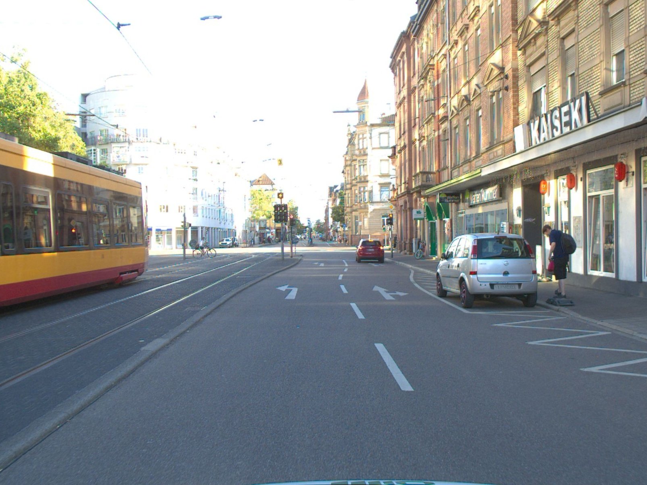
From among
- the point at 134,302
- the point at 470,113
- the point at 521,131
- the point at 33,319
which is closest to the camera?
the point at 33,319

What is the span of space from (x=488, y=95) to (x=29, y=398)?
25.1m

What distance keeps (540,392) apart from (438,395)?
103cm

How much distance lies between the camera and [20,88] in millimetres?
43542

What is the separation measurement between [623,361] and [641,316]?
4420mm

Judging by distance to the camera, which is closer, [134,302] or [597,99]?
[134,302]

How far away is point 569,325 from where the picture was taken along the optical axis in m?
11.4

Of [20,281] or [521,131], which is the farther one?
[521,131]

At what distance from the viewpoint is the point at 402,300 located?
1592 cm

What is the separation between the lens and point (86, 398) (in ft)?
19.7

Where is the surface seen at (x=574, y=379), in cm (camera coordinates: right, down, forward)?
(278, 144, 712)

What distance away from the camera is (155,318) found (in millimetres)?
11858

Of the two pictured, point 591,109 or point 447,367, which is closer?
point 447,367

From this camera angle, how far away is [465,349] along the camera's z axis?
896 cm

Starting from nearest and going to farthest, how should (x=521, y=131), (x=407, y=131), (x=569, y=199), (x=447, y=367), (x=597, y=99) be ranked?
(x=447, y=367), (x=597, y=99), (x=569, y=199), (x=521, y=131), (x=407, y=131)

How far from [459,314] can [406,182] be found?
1575 inches

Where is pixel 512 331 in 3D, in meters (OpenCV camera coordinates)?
(3.14, 1.40, 10.73)

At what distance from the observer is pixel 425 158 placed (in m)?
45.0

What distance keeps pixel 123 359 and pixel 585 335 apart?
705 cm

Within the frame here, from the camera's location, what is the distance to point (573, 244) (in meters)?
15.7

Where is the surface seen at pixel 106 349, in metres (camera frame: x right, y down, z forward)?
(-2.81, 1.32, 8.61)

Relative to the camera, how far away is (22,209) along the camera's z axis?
13106 millimetres

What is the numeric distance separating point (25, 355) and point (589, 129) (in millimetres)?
12607
